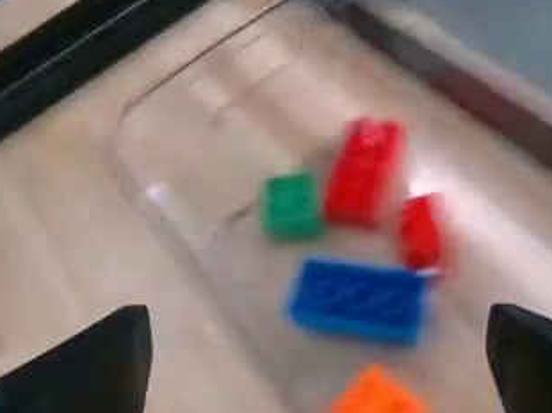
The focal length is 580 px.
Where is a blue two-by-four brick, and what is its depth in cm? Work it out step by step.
Pixel: (357, 299)
Edge pixels: (292, 293), (423, 308)
Span in the image = sqrt((423 - 292)^2 + (308 - 293)^2) = 132 px
Real span: about 6.4 cm
Depth = focal length * real span / span in the image = 580 * 6.4 / 132 = 28.1 cm
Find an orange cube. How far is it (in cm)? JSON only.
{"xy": [376, 412], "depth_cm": 26.4}
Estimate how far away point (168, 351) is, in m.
0.322
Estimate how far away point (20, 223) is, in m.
0.401
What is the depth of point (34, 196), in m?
0.411
